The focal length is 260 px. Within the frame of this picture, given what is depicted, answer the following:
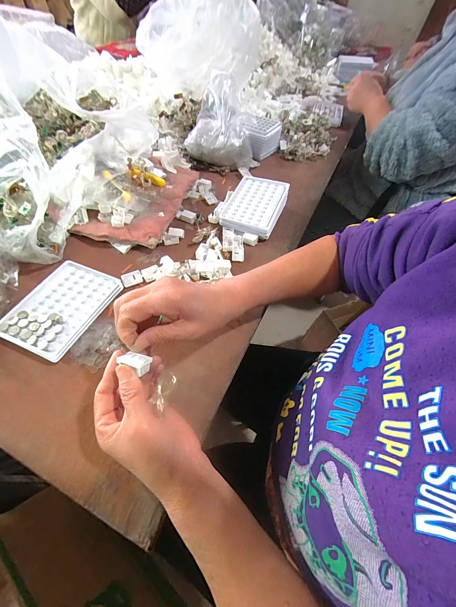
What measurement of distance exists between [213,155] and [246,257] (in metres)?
0.291

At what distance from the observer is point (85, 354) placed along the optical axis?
314 mm

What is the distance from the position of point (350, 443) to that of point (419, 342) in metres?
0.092

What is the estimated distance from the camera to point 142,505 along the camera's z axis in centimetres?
23.7

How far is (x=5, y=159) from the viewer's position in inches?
12.18

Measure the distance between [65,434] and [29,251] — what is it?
0.825 feet

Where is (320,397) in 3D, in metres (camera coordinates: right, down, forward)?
(0.086, 0.087, 0.237)

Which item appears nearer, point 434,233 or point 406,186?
point 434,233

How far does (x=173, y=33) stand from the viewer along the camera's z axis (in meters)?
0.640

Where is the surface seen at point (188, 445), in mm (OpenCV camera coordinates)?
(-36, 132, 238)

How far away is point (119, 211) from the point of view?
0.415 metres

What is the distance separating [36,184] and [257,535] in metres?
0.435

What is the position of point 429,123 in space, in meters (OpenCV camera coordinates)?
(0.457, -0.409, 0.575)

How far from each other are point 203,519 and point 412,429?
6.86 inches

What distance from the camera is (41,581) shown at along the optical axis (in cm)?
37.0

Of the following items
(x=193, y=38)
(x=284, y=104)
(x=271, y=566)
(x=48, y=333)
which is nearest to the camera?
(x=271, y=566)

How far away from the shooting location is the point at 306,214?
20.39 inches

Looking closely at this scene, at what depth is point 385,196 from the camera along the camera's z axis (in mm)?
762

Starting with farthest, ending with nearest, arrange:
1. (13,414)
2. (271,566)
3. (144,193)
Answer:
(144,193)
(13,414)
(271,566)

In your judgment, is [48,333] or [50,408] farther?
[48,333]

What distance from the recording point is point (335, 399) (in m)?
0.224

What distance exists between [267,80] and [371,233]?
93.1cm
